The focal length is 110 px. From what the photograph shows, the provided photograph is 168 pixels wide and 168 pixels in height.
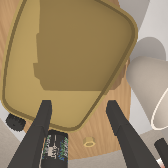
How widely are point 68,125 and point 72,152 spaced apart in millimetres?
132

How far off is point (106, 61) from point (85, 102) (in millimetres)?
74

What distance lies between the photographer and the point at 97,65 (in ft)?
0.48

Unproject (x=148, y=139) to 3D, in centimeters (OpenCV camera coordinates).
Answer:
(122.7, 101.4, 153.7)

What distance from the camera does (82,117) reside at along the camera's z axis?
189mm

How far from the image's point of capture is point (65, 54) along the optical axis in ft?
0.44

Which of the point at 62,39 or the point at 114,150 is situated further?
the point at 114,150

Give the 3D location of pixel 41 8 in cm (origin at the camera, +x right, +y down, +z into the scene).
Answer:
(-5.2, -9.7, 10.2)

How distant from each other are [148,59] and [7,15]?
0.670ft

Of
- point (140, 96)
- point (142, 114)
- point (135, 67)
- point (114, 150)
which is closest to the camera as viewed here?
point (140, 96)

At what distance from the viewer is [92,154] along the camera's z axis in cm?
27.6

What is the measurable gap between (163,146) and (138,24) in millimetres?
2515

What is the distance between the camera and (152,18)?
121mm

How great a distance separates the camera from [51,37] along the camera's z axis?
12.2 cm

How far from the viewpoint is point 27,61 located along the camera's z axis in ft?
0.43

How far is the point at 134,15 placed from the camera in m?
0.12

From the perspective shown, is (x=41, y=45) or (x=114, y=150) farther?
(x=114, y=150)
